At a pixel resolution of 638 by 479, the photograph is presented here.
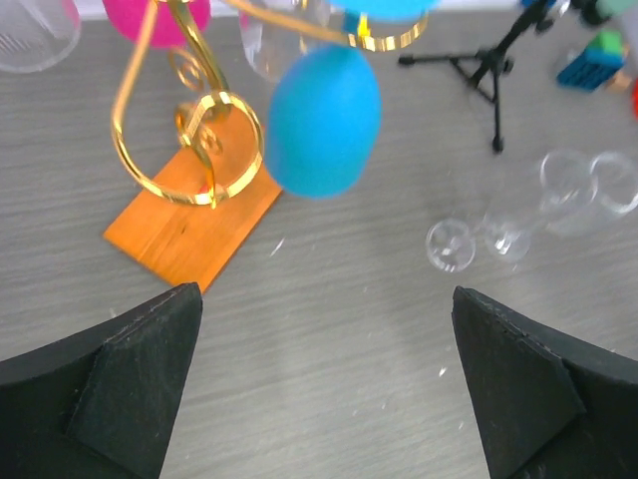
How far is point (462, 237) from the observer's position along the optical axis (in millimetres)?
554

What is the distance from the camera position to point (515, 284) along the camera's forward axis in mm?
549

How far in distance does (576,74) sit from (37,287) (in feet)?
2.525

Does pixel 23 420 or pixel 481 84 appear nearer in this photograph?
pixel 23 420

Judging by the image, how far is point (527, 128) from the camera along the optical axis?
628 millimetres

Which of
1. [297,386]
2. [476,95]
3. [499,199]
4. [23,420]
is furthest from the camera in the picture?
[476,95]

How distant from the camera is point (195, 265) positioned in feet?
1.510

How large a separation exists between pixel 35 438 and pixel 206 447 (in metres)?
0.410

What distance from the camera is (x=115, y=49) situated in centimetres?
53.6

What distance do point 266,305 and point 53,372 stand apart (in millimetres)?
411

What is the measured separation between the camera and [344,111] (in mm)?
259

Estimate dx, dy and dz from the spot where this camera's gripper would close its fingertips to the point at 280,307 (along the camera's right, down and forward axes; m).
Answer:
(-0.044, 0.058, 0.335)

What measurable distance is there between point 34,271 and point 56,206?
7.3cm

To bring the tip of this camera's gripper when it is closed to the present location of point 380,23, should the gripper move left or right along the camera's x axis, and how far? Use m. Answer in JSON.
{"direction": "right", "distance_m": 0.026}

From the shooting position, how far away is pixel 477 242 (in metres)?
0.556

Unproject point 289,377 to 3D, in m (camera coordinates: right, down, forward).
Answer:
(-0.031, 0.149, 0.465)

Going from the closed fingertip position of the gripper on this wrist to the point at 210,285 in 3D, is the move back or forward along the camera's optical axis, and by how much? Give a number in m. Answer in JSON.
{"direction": "forward", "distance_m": 0.320}

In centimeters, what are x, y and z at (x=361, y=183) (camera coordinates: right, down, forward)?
(5.4, -7.2, 54.9)

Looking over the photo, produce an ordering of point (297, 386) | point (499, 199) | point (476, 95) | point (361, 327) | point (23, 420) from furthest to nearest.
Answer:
1. point (476, 95)
2. point (499, 199)
3. point (361, 327)
4. point (297, 386)
5. point (23, 420)

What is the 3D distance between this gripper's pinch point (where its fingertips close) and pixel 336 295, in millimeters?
355

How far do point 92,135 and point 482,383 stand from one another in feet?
1.691

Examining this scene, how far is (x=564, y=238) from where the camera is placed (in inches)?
23.01

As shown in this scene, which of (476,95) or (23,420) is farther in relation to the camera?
(476,95)

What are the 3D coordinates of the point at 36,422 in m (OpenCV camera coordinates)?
(-0.044, 0.029, 0.068)

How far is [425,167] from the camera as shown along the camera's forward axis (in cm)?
57.4

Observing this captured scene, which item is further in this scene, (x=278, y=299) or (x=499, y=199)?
(x=499, y=199)

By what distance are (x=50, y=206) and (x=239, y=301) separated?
0.746 feet
